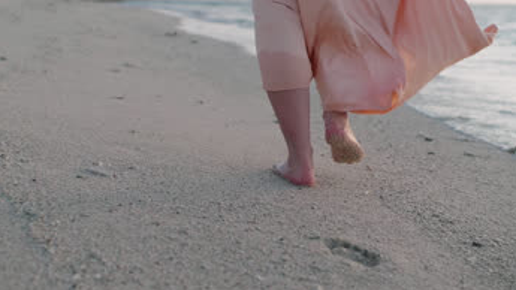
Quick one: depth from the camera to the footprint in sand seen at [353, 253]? 1610 mm.
